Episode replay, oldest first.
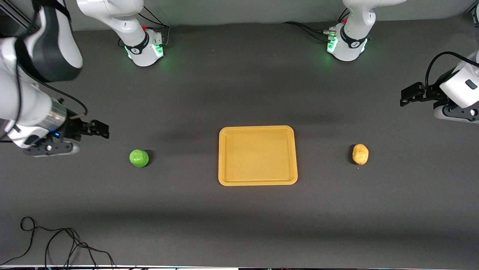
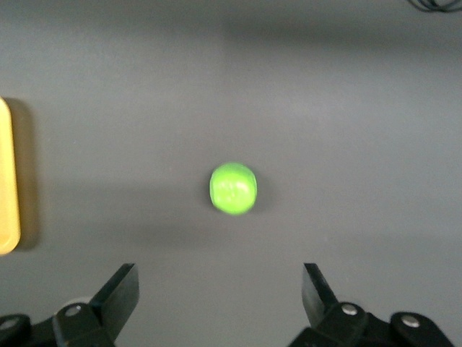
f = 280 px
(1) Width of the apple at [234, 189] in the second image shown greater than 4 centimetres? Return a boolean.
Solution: true
